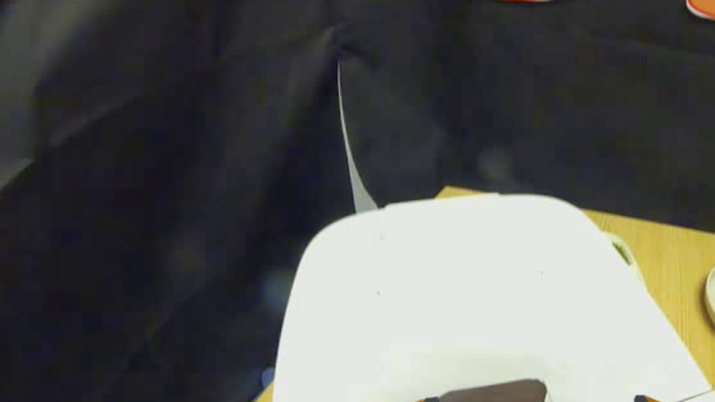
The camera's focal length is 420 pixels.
Question: Tell me how far into the scene pixel column 559, row 310 sits, measured from the camera. Answer in centimetres. Answer in a sentence.
Answer: Pixel column 559, row 310 appears at a camera distance of 21.0 cm.

Question: Depth-wise, which is further back, pixel column 247, row 266 or pixel column 385, row 229? Answer in a sentence.
Answer: Of pixel column 247, row 266 and pixel column 385, row 229, the more distant from the viewpoint is pixel column 247, row 266.

Question: Which one is more in the foreground, pixel column 381, row 150 or pixel column 647, row 16? Answer in a sentence.
Answer: Between pixel column 381, row 150 and pixel column 647, row 16, the lens is nearest to pixel column 647, row 16.

Question: how far away is pixel column 452, row 260 from the camera in this shot
Answer in centimetres. Answer in a sentence.
Answer: Measured from the camera, pixel column 452, row 260 is 27.7 cm away.

Question: Pixel column 582, row 116: less than 47 cm from camera?
Answer: nope

Question: Distance between pixel column 247, row 266 and pixel column 452, row 260 please
Answer in centimetres. Answer in a sentence.
Answer: Pixel column 247, row 266 and pixel column 452, row 260 sit about 61.3 cm from each other.

